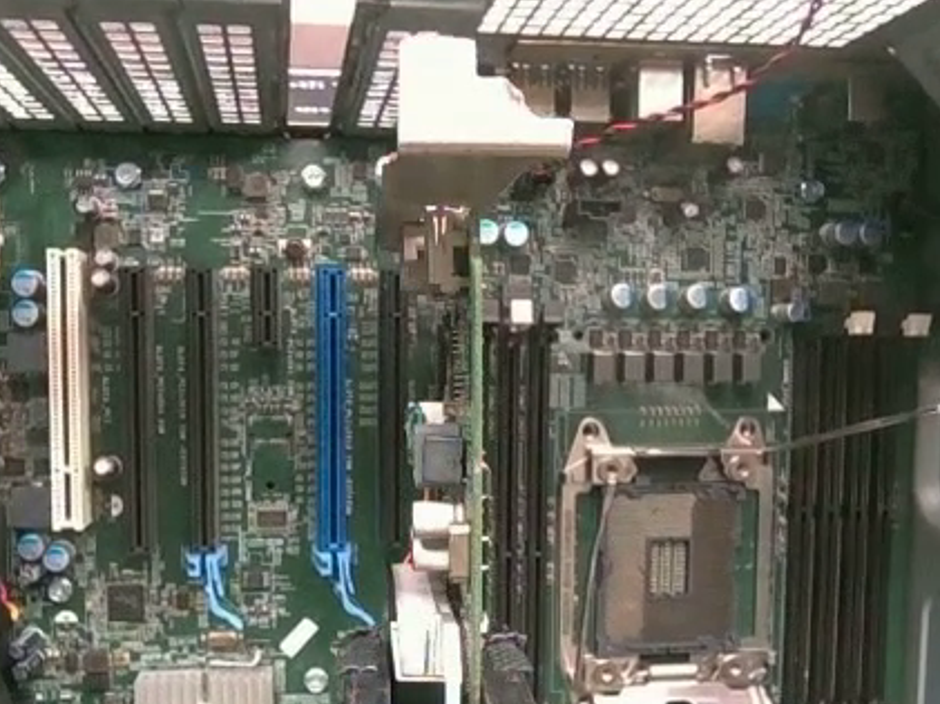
Would a ruler show the bare CPU socket as wider than 1 in?
=> yes
Could you estimate how far the bare CPU socket is from the camera in inches? Digits only.
=> 11.9
